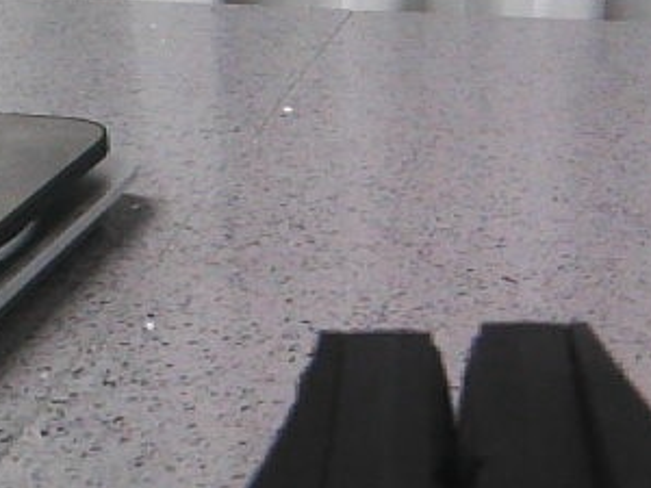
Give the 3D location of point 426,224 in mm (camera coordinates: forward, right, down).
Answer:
(405, 38, -7)

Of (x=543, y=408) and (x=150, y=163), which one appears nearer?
(x=543, y=408)

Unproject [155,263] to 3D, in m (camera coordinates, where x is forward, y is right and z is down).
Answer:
(0.383, -0.059, 0.006)

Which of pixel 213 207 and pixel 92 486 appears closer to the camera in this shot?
pixel 92 486

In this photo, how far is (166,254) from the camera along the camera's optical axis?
1.274 ft

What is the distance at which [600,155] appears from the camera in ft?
1.529

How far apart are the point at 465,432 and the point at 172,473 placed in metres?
0.199

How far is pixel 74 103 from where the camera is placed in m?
0.544

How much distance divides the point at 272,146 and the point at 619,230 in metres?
0.165

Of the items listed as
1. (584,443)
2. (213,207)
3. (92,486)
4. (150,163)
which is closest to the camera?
(584,443)

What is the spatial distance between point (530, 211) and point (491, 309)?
0.079 m

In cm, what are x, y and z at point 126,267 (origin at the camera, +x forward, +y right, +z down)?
(38.0, -6.8, 0.8)

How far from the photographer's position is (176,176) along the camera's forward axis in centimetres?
45.4

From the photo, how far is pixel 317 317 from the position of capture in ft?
1.139

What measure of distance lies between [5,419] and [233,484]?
0.226 ft

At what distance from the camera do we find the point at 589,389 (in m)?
0.095

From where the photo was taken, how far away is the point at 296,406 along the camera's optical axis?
0.312 ft

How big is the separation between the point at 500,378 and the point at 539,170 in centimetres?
36.0

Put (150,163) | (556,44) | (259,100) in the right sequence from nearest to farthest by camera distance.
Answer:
(150,163) → (259,100) → (556,44)

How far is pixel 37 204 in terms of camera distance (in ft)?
1.140

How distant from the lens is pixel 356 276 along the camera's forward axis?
0.372m

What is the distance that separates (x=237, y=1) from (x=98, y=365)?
455mm

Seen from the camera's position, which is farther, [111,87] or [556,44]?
[556,44]
